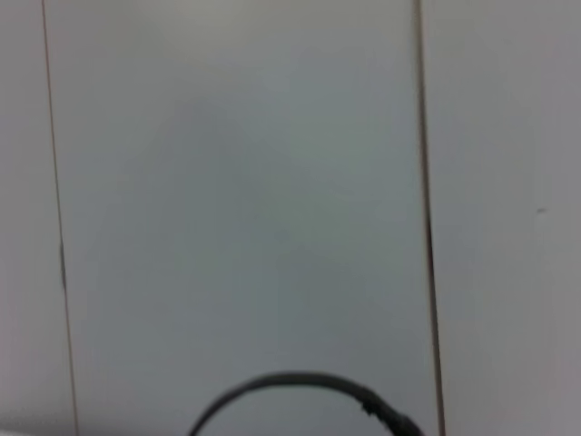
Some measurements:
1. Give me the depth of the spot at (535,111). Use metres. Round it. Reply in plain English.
The spot at (535,111) sits 0.38 metres from the camera.
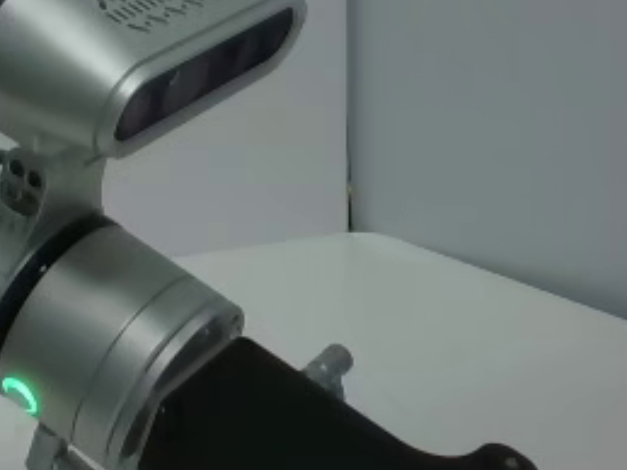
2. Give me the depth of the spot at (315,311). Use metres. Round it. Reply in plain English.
The spot at (315,311) sits 0.81 metres from the camera.
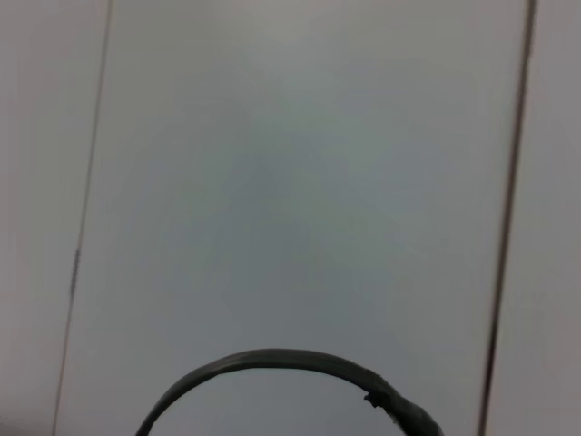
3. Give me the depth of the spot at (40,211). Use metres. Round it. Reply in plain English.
The spot at (40,211) sits 0.57 metres from the camera.
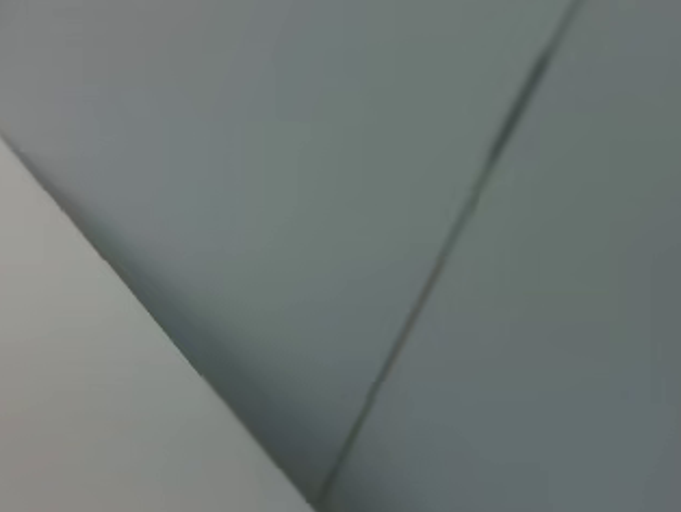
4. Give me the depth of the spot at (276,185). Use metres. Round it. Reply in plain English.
The spot at (276,185) sits 0.60 metres from the camera.
